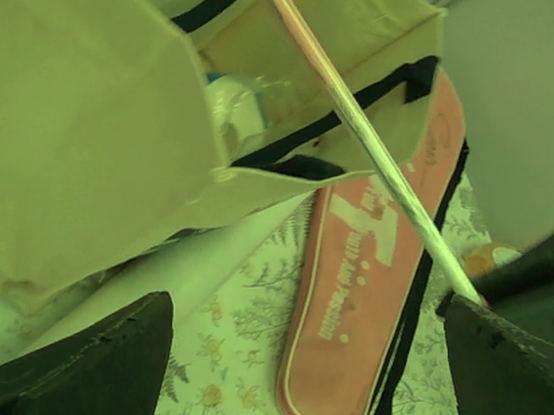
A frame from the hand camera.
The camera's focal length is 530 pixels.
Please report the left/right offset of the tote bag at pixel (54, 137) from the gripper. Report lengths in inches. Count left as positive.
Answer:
5.5
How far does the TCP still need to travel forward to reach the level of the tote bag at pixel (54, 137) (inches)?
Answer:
5.7
